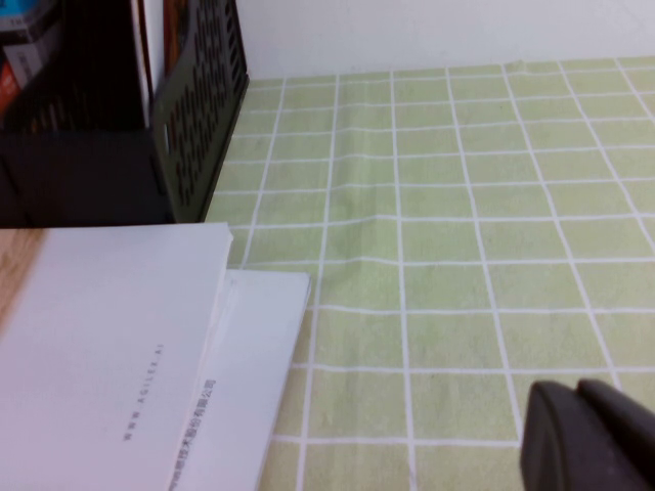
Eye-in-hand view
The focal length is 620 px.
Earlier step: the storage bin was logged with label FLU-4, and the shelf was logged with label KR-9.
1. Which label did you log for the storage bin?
The storage bin was logged with label FLU-4.
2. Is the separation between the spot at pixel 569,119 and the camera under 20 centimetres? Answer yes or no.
No.
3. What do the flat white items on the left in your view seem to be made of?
They seem to be made of paper or thin card.
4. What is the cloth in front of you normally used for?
It is normally used to cover and protect a table.
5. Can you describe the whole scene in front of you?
I see a table covered with a green cloth patterned with white grid lines. On the left, white printed papers or booklets lie in front of a black holder with items in it. A dark part, probably of my gripper, shows at the lower right.
